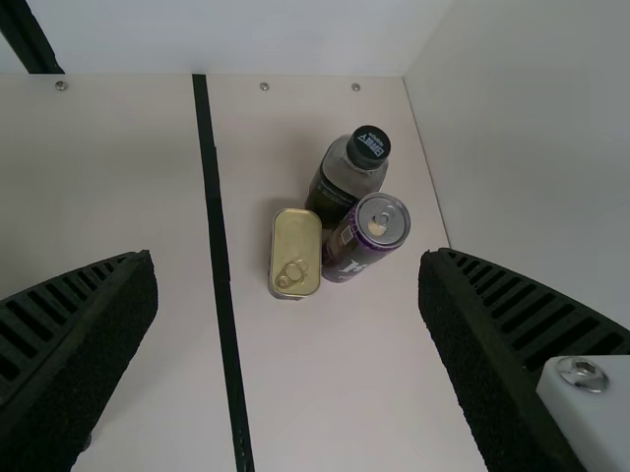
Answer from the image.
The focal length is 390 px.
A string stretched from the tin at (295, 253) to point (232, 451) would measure 22 cm.
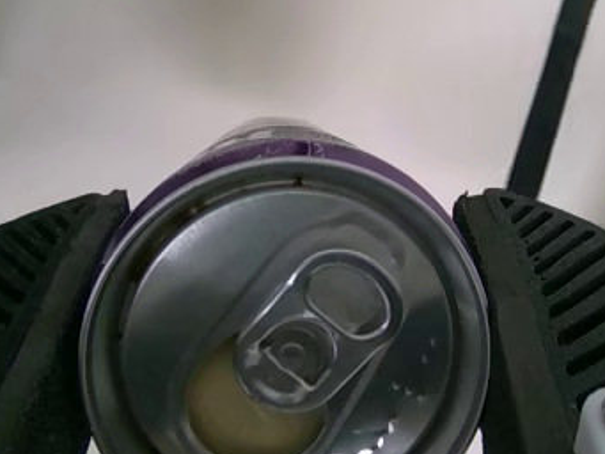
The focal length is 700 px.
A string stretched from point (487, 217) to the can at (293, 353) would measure 4 cm.
